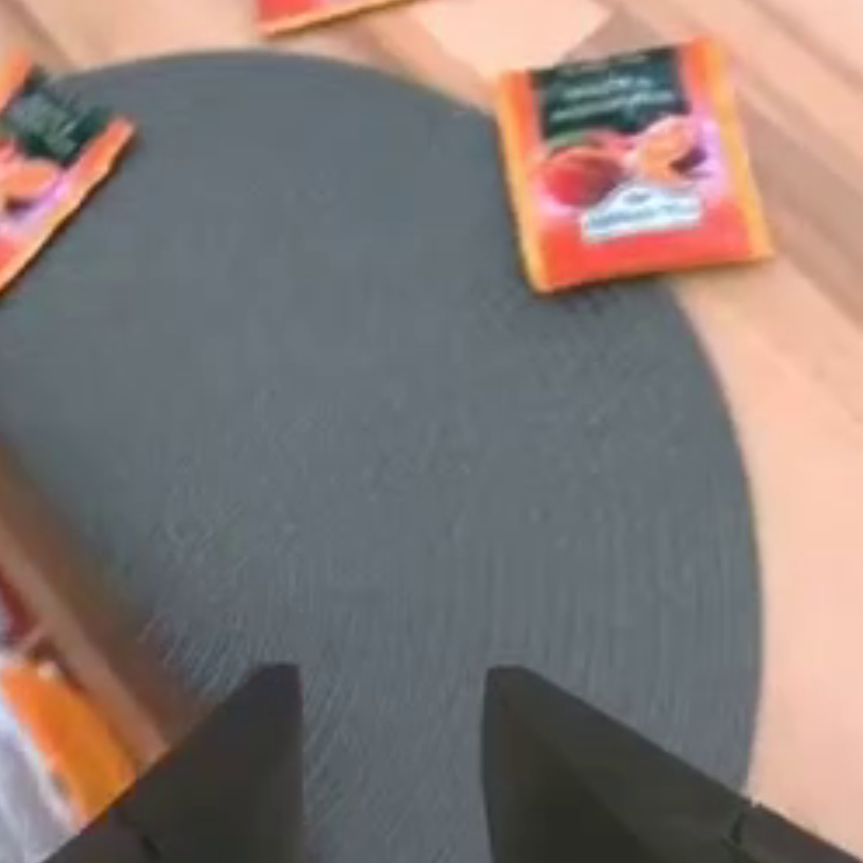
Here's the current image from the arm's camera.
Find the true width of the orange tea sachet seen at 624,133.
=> 2.6 inches
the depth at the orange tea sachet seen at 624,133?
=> 12.7 inches
